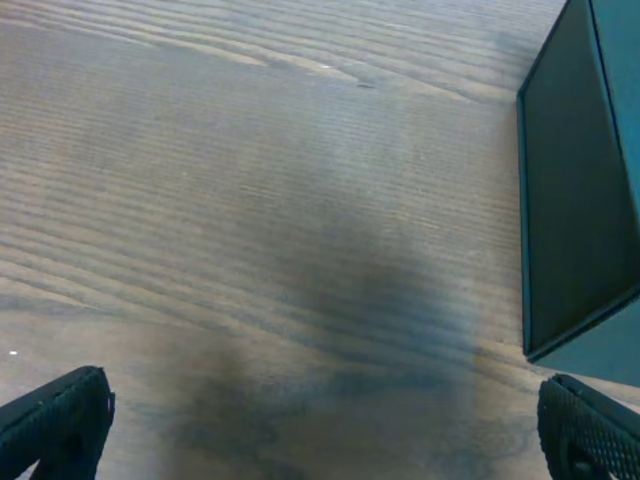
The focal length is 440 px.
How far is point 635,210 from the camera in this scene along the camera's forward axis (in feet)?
0.444

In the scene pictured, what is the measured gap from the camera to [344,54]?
0.297 m

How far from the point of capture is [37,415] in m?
0.073

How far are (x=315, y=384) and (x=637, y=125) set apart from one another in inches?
6.19

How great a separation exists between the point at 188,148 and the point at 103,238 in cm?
6.8

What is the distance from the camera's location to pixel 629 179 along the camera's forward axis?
14.2cm

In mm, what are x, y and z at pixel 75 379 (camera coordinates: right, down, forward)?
(-47, 27, 85)

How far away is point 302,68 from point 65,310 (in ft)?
0.651

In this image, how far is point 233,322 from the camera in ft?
0.643

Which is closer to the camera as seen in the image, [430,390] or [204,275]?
[430,390]

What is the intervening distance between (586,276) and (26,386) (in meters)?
0.221

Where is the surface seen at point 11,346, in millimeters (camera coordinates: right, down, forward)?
(-130, 45, 186)

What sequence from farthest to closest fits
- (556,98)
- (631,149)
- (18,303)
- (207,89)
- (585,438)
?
(207,89) → (556,98) → (18,303) → (631,149) → (585,438)

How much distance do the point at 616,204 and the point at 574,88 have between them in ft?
0.259

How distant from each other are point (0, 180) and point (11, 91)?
70 millimetres

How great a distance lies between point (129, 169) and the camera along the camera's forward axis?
0.781ft

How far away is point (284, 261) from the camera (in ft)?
0.699

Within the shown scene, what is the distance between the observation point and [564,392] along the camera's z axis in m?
0.085

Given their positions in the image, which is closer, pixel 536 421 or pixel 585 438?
pixel 585 438

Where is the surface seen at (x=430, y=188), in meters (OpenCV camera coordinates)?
(0.061, -0.028, 0.240)

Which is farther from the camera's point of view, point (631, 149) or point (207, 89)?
point (207, 89)

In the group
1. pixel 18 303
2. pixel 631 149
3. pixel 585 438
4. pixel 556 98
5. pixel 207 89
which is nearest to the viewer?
pixel 585 438

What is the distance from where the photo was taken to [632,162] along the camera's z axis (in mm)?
146
